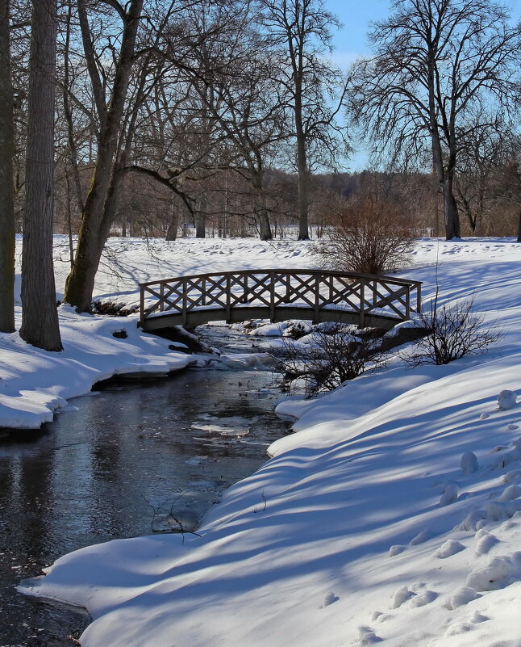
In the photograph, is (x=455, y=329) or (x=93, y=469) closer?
(x=93, y=469)

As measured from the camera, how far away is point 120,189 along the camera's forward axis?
22359mm

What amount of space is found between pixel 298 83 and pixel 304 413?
2299 cm

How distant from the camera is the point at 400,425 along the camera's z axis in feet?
27.0

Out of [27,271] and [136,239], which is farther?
[136,239]

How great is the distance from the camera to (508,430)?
6.16m

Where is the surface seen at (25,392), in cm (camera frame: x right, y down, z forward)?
(-416, 121, 1362)

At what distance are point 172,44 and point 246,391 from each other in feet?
27.0

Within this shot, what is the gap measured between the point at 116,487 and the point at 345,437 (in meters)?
2.86

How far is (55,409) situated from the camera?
44.1ft

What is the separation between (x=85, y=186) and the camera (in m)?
35.1

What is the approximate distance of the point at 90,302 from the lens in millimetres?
22359

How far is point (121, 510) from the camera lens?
8.23 meters

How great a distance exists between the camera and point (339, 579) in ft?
14.8

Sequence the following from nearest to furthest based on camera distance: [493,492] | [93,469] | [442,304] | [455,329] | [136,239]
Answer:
[493,492]
[93,469]
[455,329]
[442,304]
[136,239]

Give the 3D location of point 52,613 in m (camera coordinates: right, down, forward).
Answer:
(-1.58, 2.21, 5.87)

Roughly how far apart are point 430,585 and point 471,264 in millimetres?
23056

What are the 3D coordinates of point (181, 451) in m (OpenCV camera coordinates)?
(-1.13, 1.82, 10.91)

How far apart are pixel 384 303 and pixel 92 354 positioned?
8.21 meters

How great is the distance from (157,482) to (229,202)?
20.5m

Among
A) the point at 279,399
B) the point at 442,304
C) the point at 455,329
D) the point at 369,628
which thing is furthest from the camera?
the point at 442,304

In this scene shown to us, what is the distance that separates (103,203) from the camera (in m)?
21.5
